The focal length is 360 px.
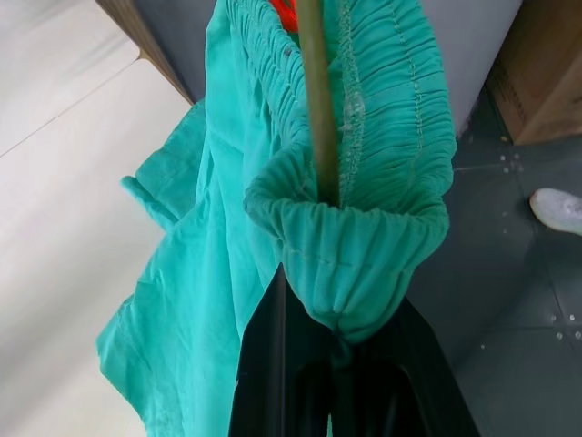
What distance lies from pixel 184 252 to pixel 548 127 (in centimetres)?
98.3

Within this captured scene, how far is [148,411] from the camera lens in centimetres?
23.0

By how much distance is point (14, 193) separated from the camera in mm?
367

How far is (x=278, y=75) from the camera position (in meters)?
0.104

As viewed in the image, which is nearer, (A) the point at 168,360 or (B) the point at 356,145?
(B) the point at 356,145

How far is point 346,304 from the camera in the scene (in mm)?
61

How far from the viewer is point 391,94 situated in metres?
0.086

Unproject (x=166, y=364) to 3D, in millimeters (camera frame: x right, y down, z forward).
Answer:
(-79, 97, 236)

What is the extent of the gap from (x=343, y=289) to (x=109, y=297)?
11.77 inches

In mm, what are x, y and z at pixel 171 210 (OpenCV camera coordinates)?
(-94, -6, 292)

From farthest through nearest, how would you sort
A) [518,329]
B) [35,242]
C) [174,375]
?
[518,329]
[35,242]
[174,375]

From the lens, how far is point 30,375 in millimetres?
290

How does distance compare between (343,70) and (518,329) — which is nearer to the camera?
(343,70)

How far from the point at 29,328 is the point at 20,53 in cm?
35.5

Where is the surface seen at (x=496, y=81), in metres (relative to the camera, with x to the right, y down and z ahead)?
(0.563, -0.366, 0.947)

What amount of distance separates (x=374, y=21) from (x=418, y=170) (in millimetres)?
42

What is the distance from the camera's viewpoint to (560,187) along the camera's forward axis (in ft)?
2.923

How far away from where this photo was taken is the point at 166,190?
0.938ft

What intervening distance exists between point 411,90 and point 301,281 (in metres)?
0.056

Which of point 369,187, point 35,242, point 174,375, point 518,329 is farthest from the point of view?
point 518,329

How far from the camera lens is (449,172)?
0.078 metres

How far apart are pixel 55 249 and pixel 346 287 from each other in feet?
1.169
